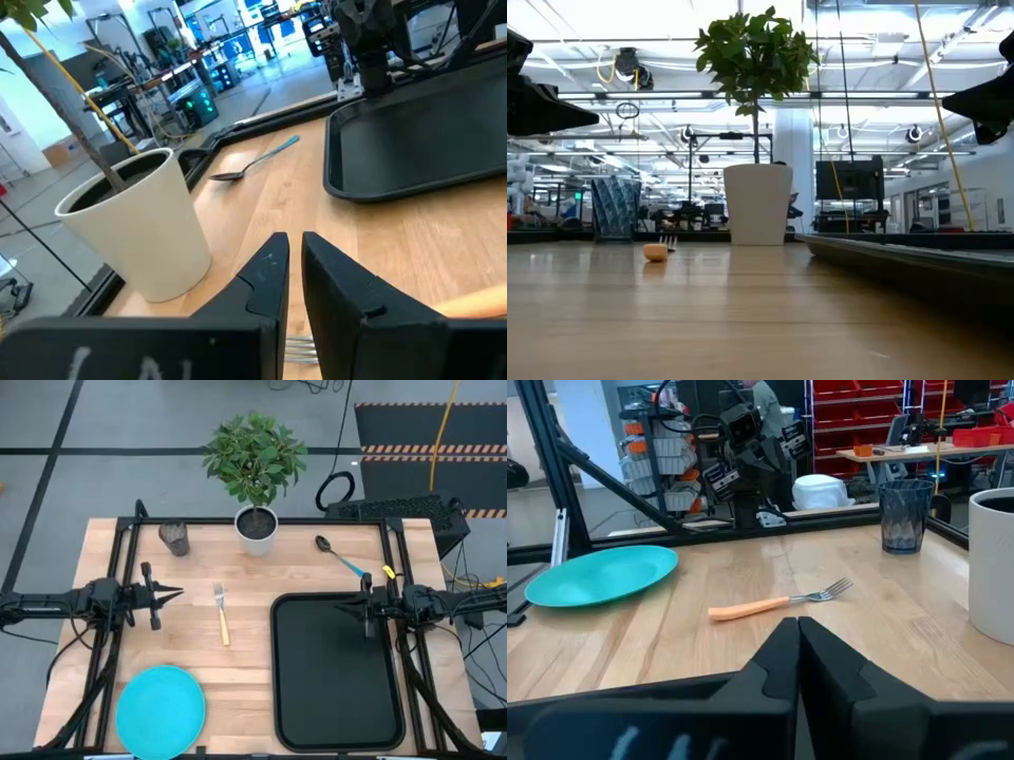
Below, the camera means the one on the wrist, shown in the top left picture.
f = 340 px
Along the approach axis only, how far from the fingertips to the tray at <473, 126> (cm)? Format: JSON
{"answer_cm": 35.1}

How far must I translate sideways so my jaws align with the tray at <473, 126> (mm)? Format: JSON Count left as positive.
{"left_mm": -261}

